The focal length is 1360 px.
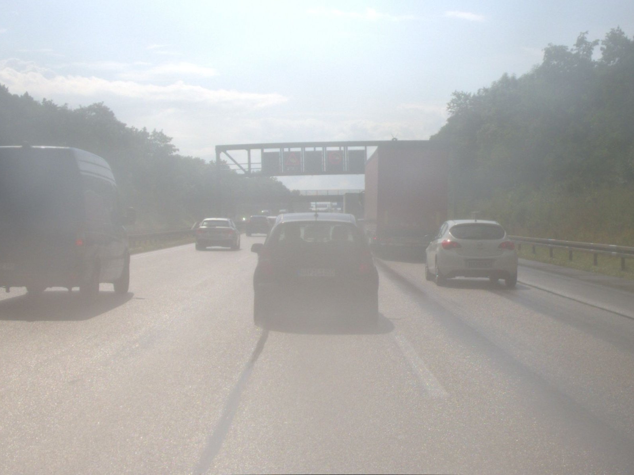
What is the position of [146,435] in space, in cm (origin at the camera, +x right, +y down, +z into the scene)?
(-119, 137, 946)

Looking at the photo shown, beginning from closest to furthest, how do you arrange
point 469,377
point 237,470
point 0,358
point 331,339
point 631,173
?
1. point 237,470
2. point 469,377
3. point 0,358
4. point 331,339
5. point 631,173

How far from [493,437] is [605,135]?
7242 cm

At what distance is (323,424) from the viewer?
10086 millimetres

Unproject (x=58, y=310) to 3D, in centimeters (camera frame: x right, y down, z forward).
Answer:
(-407, 114, 2144)

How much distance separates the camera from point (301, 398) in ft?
37.4

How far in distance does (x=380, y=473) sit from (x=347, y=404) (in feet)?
9.54

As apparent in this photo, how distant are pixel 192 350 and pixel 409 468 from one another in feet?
24.5

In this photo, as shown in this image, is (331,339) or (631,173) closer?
(331,339)

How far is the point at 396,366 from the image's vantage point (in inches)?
534

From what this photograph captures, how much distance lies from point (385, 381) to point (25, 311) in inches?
396

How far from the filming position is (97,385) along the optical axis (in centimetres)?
1200

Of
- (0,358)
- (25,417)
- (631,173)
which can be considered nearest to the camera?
(25,417)

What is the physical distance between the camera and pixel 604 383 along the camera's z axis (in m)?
12.4

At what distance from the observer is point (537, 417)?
10204 mm

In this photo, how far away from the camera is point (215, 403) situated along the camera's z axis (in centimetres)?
1082

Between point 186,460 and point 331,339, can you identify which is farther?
point 331,339

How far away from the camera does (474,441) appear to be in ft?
30.4

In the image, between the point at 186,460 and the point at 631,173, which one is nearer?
the point at 186,460

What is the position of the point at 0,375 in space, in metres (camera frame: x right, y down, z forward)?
(-2.95, 1.28, 12.74)

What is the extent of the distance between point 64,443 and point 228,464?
4.67ft

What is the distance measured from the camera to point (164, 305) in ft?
73.9

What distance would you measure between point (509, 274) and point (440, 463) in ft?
68.0
